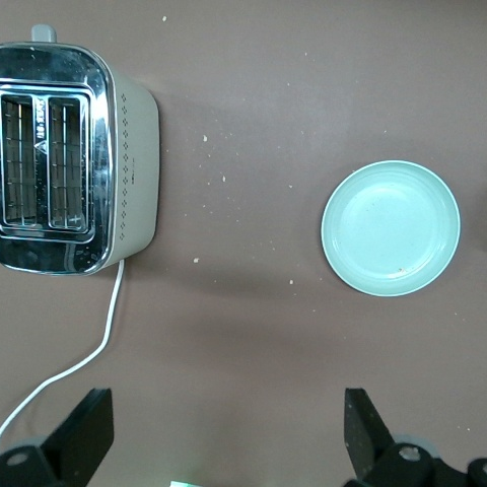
Give the sideways, vertical and forward/back distances from the fingertips to the toaster.
The toaster is 20 cm to the left, 17 cm up and 29 cm forward.
